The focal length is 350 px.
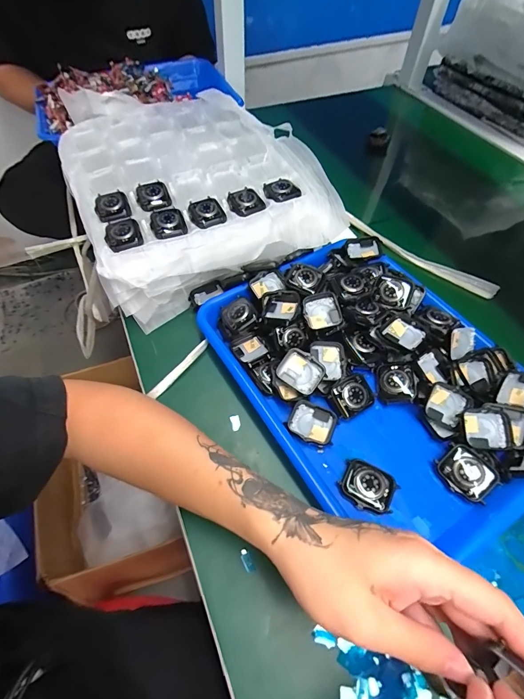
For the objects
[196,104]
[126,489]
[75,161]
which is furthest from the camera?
[126,489]

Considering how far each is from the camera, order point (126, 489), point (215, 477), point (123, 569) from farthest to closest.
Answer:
1. point (126, 489)
2. point (123, 569)
3. point (215, 477)

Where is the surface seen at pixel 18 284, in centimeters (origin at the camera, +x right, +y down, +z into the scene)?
(-100.6, -27.0, 142.6)

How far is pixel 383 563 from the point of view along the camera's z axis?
185 mm

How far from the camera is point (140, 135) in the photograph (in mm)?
502

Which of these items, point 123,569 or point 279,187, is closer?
point 279,187

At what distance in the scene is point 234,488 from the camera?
0.235 m

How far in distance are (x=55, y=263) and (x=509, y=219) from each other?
159.3cm

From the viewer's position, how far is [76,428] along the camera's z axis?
293 mm

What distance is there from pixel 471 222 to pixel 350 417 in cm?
67.4

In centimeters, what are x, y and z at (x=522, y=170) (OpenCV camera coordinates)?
(50.3, -34.6, 69.1)

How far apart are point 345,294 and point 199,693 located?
0.472 m

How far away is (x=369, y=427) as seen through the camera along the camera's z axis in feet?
1.129

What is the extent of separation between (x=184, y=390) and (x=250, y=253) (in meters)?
0.172

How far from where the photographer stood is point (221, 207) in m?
0.417

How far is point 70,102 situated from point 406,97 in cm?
69.6

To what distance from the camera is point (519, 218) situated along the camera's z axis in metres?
0.830

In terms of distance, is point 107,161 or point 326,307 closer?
point 326,307

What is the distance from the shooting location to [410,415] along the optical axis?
0.347 metres

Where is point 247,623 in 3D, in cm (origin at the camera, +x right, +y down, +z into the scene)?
(-1.1, 20.8, 26.0)

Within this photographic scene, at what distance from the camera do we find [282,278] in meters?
0.412

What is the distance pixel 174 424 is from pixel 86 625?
0.302 meters

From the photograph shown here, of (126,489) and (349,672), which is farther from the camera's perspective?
(126,489)
